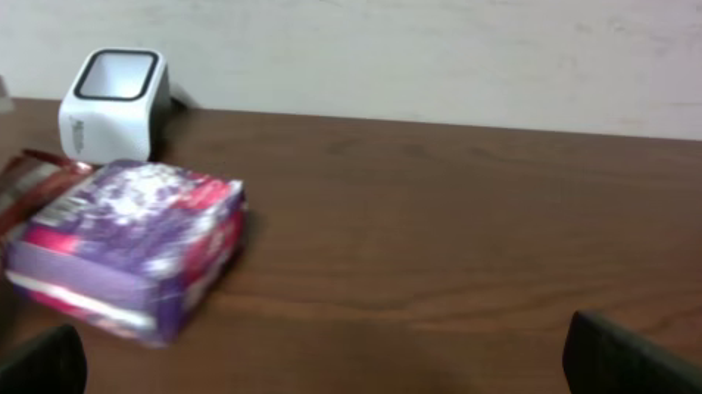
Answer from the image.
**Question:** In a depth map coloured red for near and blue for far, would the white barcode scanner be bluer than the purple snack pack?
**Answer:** yes

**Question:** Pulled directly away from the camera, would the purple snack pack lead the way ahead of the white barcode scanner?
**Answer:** no

